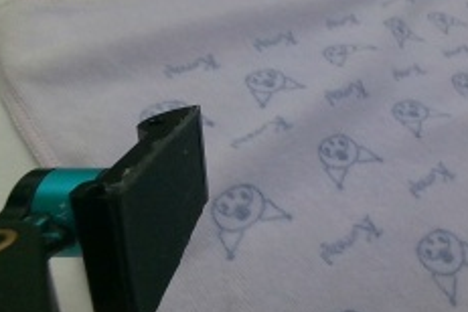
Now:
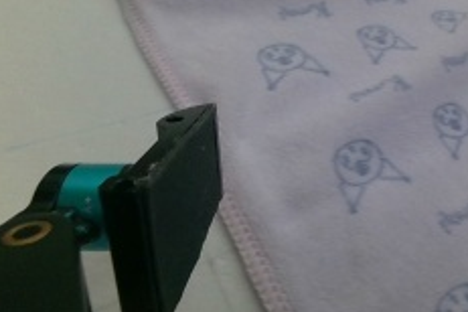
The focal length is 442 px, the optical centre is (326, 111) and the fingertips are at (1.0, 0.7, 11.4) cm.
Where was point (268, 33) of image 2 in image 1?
[152, 93]
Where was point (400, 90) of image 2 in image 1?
[283, 130]
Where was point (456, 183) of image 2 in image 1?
[340, 212]
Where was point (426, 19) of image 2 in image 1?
[317, 56]
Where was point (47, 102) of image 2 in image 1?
out of view
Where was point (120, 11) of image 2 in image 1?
out of view
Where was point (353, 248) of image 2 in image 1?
[228, 294]
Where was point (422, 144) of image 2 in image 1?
[306, 180]
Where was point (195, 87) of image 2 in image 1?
[70, 158]
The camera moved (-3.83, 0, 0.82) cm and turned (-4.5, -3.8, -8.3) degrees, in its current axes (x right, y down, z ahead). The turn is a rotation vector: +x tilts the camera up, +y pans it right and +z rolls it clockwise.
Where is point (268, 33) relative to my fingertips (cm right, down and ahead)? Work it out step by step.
Same point in image 1: (152, 93)
Lens distortion: small
Without the rotation = (152, 93) rotated by (4.5, 3.8, 8.3) degrees = (190, 36)
Shift in x = 190 - 268 = -78 px
Pixels from centre = 190 - 326 = -136 px
Depth = (focal length * move right - pixels from centre * move ahead) / shift = (442 * (-3.83) - (-136) * 0.82) / (-78) = (-1692.86 - (-111.52)) / (-78) = -1581.34 / (-78) = 20.3 cm
Right of the camera = (x - centre x) * depth / focal length = (268 - 326) * 20.3 / 442 = -2.7 cm
Down from the camera = (y - centre y) * depth / focal length = (33 - 111) * 20.3 / 442 = -3.6 cm
Offset = (right, down, depth) - fingertips = (-2.7, -3.6, 20.3) - (1.0, 0.7, 11.4) = (-3.7, -4.3, 8.9) cm
Between the fingers? no
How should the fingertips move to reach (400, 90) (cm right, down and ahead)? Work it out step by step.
Same point in image 1: (283, 130)
Lens distortion: small
Without the rotation = (283, 130) rotated by (4.5, 3.8, 8.3) degrees = (313, 91)
Shift in x = 313 - 400 = -87 px
Pixels from centre = 313 - 326 = -13 px
Depth = (focal length * move right - pixels from centre * move ahead) / shift = (442 * (-3.83) - (-13) * 0.82) / (-87) = (-1692.86 - (-10.66)) / (-87) = -1682.2 / (-87) = 19.3 cm
Right of the camera = (x - centre x) * depth / focal length = (400 - 326) * 19.3 / 442 = 3.2 cm
Down from the camera = (y - centre y) * depth / focal length = (90 - 111) * 19.3 / 442 = -0.9 cm
Offset = (right, down, depth) - fingertips = (3.2, -0.9, 19.3) - (1.0, 0.7, 11.4) = (2.2, -1.6, 7.9) cm
Between the fingers? no
